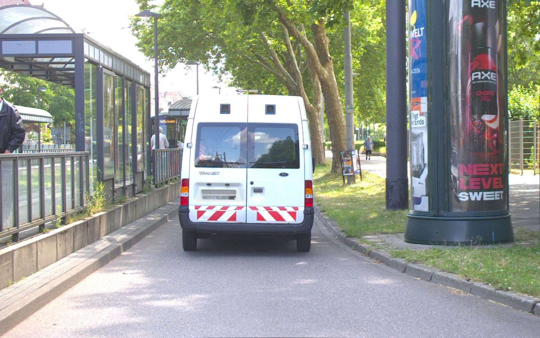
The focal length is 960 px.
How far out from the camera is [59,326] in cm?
834

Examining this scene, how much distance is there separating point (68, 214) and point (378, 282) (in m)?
4.17

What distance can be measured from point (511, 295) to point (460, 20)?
5.82 metres

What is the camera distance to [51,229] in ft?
38.7

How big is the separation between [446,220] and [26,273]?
6.62m

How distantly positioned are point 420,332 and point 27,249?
428 cm

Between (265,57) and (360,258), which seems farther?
(265,57)

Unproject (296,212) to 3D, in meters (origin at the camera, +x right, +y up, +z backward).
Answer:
(0.38, -0.64, -13.12)

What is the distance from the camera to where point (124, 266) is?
41.2ft

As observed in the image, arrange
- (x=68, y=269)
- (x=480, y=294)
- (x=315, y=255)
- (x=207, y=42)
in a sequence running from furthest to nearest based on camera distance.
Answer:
1. (x=207, y=42)
2. (x=315, y=255)
3. (x=68, y=269)
4. (x=480, y=294)

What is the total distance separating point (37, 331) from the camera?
8.12 metres

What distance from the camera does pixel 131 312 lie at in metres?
8.99

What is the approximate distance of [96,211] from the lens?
1436cm

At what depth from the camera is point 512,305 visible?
30.0 ft

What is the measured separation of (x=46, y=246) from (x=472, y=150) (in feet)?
21.2

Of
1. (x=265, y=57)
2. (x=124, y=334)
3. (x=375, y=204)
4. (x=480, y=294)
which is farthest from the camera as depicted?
(x=265, y=57)

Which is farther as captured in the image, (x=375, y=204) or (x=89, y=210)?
(x=375, y=204)

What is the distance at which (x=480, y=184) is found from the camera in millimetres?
14109

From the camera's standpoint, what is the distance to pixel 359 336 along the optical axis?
7.86m

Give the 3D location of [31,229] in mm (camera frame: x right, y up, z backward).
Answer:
(-2647, -710, -10773)

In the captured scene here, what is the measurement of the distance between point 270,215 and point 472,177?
3.17 metres

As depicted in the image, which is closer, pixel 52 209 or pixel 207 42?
pixel 52 209

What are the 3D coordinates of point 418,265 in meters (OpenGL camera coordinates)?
(1.86, -1.23, -11.94)
